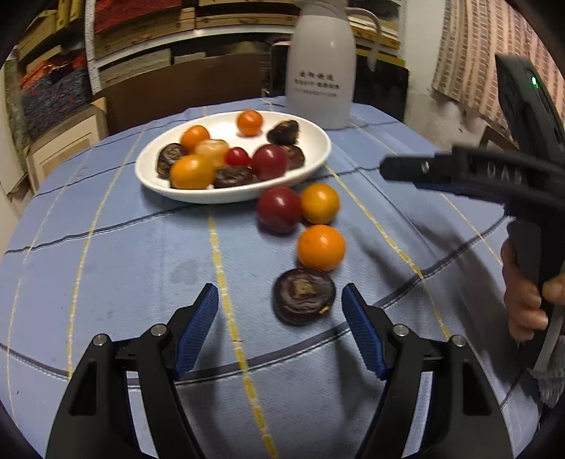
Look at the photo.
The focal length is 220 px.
The dark red fruit at [279, 211] has a width of 3.7 centimetres.
The true width of the dark brown wrinkled fruit at [304, 292] is 3.9 centimetres.
The distance from the camera to the plate comes out to 28.3 centimetres.
